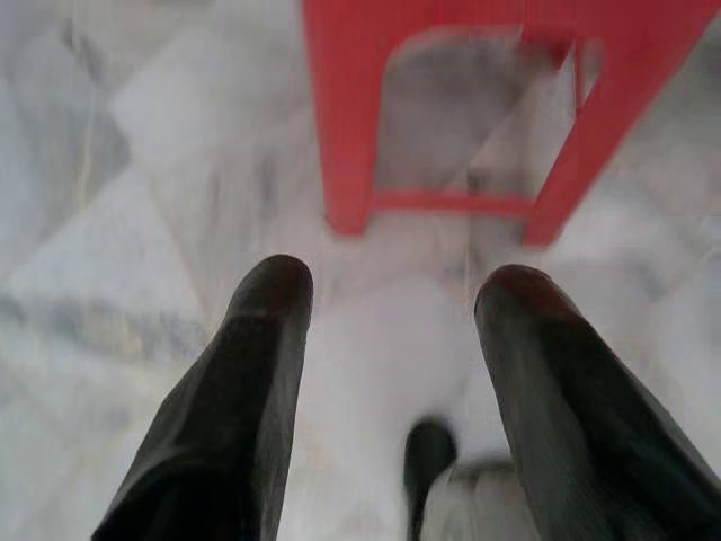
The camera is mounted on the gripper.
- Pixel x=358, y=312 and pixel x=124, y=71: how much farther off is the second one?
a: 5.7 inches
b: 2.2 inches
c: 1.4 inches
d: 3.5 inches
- a
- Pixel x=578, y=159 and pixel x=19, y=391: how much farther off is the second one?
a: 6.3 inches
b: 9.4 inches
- b
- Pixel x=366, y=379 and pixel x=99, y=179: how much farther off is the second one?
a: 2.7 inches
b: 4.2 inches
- b
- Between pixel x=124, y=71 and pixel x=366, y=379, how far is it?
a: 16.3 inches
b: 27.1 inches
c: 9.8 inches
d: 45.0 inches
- b
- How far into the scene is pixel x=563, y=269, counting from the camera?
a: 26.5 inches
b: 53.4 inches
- a
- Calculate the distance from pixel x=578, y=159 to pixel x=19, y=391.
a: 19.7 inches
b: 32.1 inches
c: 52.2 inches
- b
